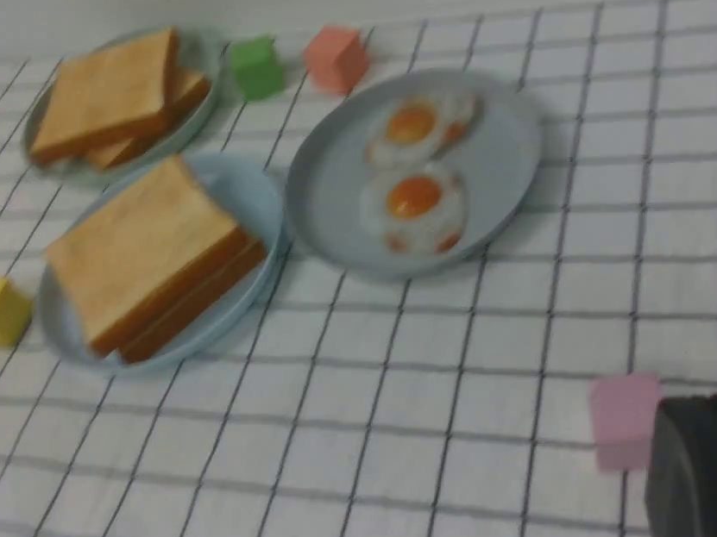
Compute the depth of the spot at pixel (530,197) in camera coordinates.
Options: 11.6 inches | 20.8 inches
20.8 inches
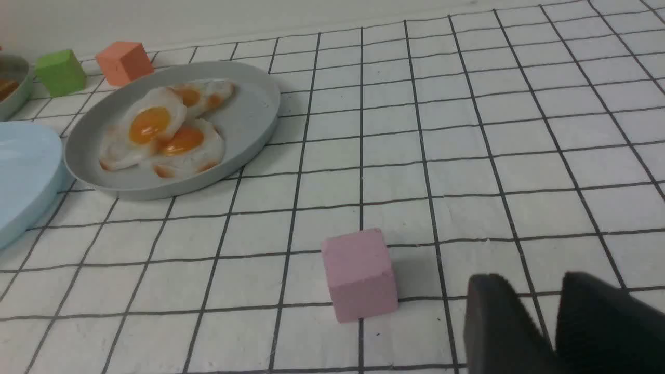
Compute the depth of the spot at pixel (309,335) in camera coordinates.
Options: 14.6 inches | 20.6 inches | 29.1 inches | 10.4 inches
10.4 inches
